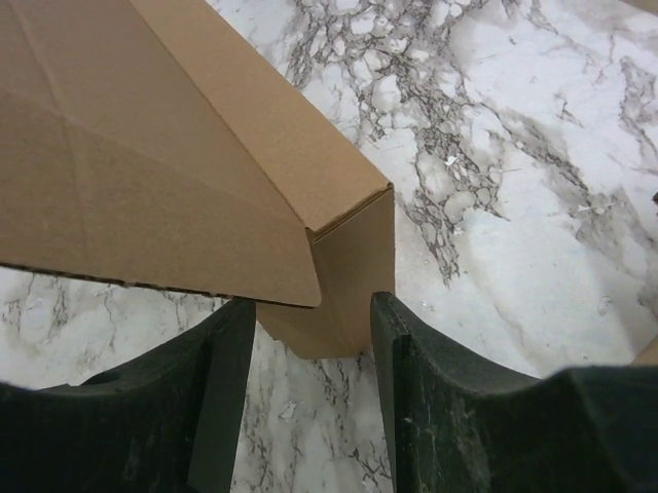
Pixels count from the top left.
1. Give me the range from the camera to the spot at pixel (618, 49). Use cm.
About 29.4 centimetres from the camera.
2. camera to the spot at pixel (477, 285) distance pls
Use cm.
Close to 23.5 centimetres.
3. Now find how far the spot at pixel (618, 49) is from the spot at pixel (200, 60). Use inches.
About 12.0 inches apart.
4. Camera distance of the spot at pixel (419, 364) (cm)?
Roughly 8.1 centimetres.
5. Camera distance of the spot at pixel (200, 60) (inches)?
6.2 inches.
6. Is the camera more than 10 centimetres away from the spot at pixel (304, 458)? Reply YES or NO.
YES.
